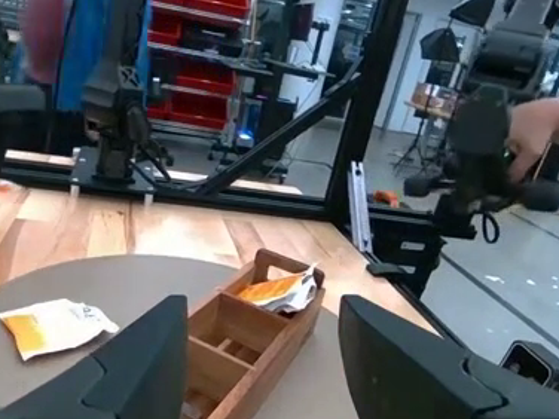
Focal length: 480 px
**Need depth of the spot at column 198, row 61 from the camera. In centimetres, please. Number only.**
390.3

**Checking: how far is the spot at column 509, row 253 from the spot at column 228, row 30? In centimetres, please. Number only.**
282.2

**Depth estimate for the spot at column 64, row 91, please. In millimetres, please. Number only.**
627

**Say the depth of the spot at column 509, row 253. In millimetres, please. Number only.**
3855

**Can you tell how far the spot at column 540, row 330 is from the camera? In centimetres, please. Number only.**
266.3

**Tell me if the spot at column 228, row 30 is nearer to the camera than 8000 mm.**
Yes

